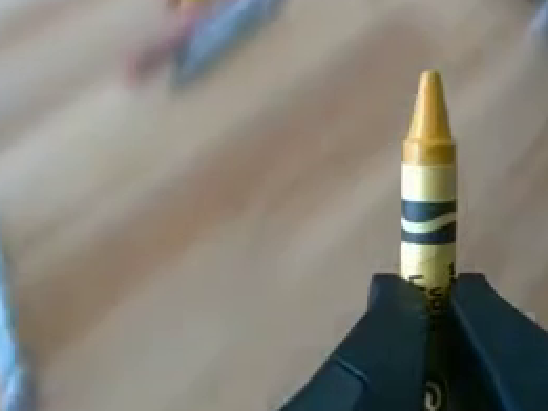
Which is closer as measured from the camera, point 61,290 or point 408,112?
point 61,290

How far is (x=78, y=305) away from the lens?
1.002ft

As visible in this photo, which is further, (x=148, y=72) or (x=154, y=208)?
(x=148, y=72)

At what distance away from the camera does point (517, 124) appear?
0.384 m

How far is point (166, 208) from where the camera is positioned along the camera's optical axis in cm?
33.0

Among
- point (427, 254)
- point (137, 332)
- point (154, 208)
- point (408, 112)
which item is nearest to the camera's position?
point (427, 254)

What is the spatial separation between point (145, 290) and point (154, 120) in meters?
0.088

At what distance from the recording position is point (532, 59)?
1.340ft

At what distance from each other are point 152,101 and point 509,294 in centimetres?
20.6

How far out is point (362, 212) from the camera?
13.56 inches

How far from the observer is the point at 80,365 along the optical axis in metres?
0.295

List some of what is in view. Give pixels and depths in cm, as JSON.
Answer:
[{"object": "yellow crayon", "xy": [427, 177], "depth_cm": 9.9}]

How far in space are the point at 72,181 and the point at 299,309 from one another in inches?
4.73

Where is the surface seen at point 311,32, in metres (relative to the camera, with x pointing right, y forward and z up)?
(0.022, 0.390, 0.099)

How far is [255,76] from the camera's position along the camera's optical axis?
37.0 cm

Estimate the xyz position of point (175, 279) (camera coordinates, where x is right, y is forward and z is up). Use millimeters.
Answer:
(-43, 316, -33)

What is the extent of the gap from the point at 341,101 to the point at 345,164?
3.9cm

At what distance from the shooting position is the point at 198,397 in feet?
0.969
